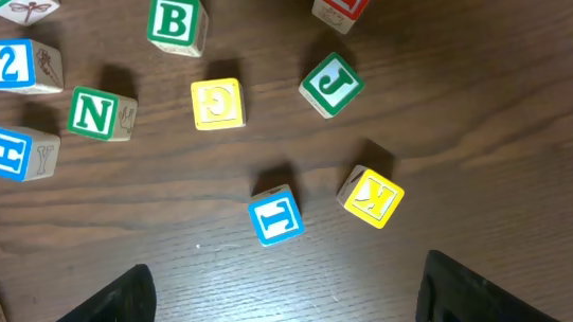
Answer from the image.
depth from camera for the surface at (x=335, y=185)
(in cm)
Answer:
25.3 cm
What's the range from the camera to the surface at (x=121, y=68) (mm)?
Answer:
243 mm
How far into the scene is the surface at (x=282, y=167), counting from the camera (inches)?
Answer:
9.9 in
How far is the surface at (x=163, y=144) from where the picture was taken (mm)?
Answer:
248 mm
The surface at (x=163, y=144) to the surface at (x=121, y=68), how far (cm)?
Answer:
6.2 cm
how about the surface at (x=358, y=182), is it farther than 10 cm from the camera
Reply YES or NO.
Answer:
YES
